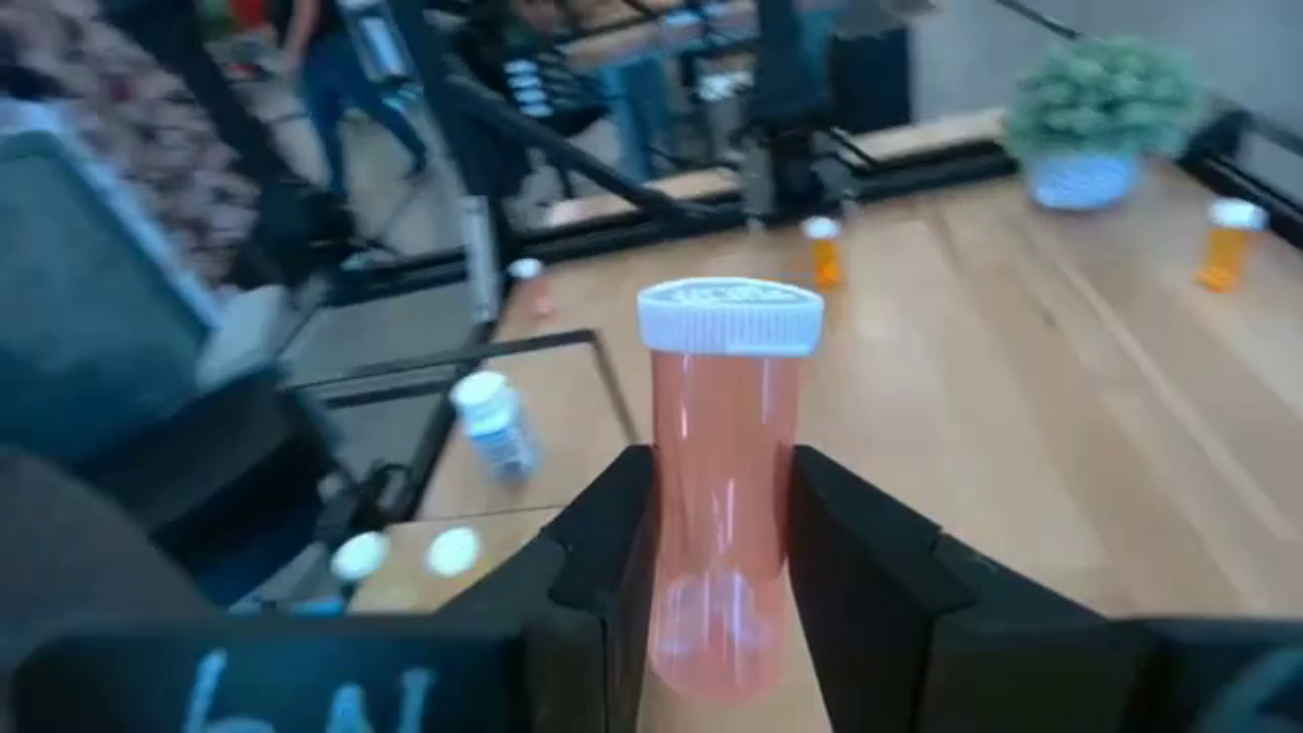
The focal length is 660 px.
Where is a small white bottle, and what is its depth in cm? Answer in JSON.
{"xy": [485, 400], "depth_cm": 50.4}
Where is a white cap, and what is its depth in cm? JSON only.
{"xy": [721, 316], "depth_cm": 9.2}
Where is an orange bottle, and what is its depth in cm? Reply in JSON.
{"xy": [1236, 216], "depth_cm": 47.1}
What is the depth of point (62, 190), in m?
1.05
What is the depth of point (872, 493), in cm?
8.5
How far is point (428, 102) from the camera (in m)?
0.71
